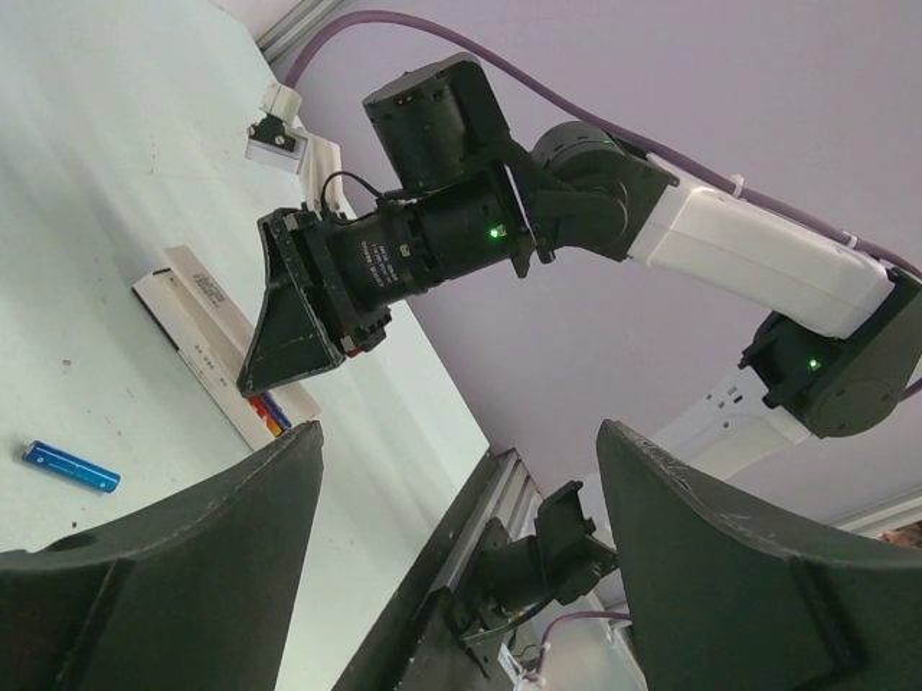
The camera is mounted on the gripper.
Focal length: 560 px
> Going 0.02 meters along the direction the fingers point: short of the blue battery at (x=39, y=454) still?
Yes.
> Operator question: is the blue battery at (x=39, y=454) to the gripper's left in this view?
Yes.
